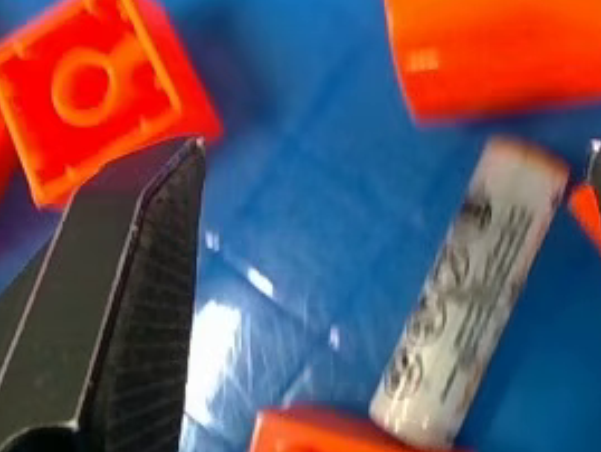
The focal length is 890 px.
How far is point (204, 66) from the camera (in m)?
0.17
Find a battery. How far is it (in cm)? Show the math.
Position in the image: (423, 399)
Edge pixels: (405, 439), (534, 147)
Apparent size = sqrt((534 - 405)^2 + (439 - 147)^2) = 319 px
Real size ≈ 4.8 cm
Depth = focal length * real size / apparent size = 890 * 4.8 / 319 = 13.4 cm
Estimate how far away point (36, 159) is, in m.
0.15
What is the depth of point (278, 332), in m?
0.15
